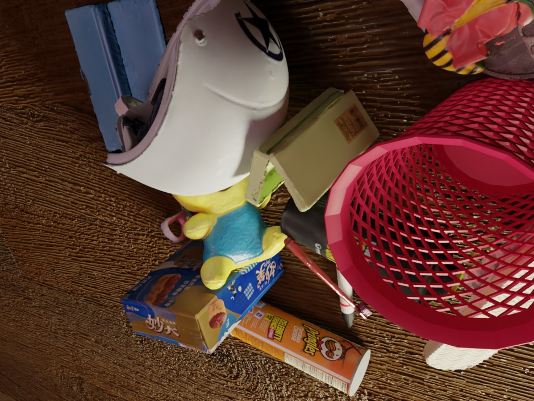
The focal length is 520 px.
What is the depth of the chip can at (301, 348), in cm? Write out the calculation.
Opposite edges: (246, 314), (364, 375)
Physical span across the view ≈ 21.2 cm
Span in pixels = √((364 - 246)² + (375 - 314)²) = 133 px
Distance = focal length × physical span / span in pixels = 520 × 21.2 / 133 = 82.9 cm
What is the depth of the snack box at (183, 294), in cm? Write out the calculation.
Opposite edges: (121, 299), (283, 268)
Physical span across the view ≈ 25.0 cm
Span in pixels = √((283 - 121)² + (299 - 268)²) = 165 px
Distance = focal length × physical span / span in pixels = 520 × 25.0 / 165 = 78.8 cm
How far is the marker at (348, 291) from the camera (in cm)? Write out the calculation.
Opposite edges: (342, 275), (348, 328)
Physical span across the view ≈ 7.7 cm
Span in pixels = √((348 - 342)² + (328 - 275)²) = 53 px
Distance = focal length × physical span / span in pixels = 520 × 7.7 / 53 = 75.5 cm
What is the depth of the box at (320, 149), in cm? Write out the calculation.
Opposite edges: (252, 203), (358, 98)
Physical span across the view ≈ 16.2 cm
Span in pixels = √((358 - 252)² + (203 - 98)²) = 149 px
Distance = focal length × physical span / span in pixels = 520 × 16.2 / 149 = 56.5 cm
